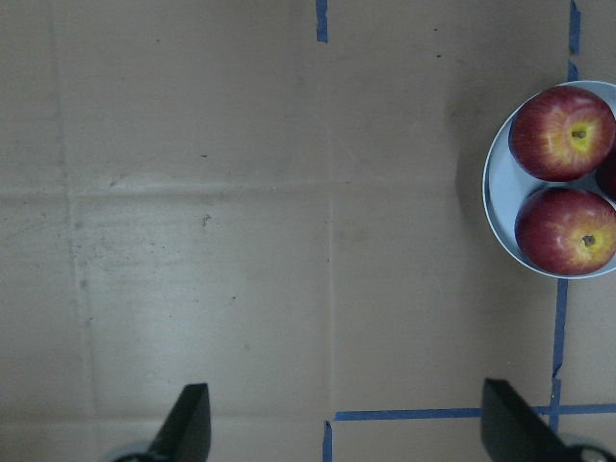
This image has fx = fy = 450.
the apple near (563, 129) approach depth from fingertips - 21.4 centimeters
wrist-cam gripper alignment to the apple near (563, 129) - Right: 19.1 centimeters, up: 11.7 centimeters
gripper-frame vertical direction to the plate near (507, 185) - Up
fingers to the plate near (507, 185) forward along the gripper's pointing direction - 27.8 centimeters
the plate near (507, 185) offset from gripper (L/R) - Right: 17.6 centimeters
